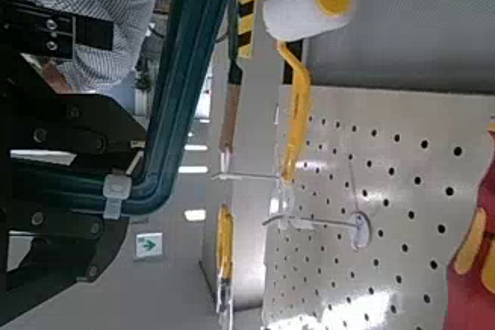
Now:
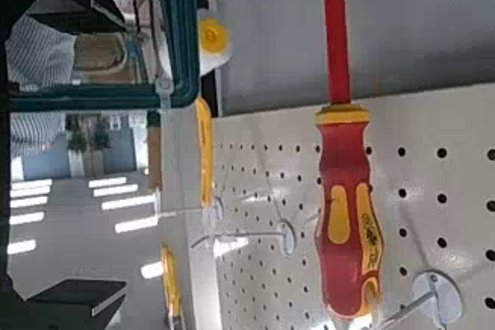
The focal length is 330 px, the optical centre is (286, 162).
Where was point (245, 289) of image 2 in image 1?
[298, 268]
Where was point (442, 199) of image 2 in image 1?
out of view
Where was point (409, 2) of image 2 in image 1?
out of view
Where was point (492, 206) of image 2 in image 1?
out of view
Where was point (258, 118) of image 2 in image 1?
[350, 95]
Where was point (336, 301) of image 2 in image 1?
out of view
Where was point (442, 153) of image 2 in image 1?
out of view
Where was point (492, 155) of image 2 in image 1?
out of view
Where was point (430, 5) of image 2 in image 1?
out of view
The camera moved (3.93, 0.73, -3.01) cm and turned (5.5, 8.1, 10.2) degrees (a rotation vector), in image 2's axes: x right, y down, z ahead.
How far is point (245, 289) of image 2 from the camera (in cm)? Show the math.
Same point in image 1: (298, 268)
Lens distortion: small
Corrected for the turn = (298, 268) rotated by (-5.5, -8.1, -10.2) degrees = (273, 304)
Disparity in x = 273 − 245 = 28 px
Pixels from centre = 273 − 286 = -13 px
Depth = (focal length × move right − pixels from centre × move ahead) ÷ disparity = (330 × 3.93 − (-13) × (-3.01)) ÷ 28 = (1296.9 − 39.13) ÷ 28 = 1257.77 ÷ 28 = 44.9 cm
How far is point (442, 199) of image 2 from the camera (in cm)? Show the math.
Same point in image 1: out of view, so can't triangulate
Depth ≈ 20.7 cm
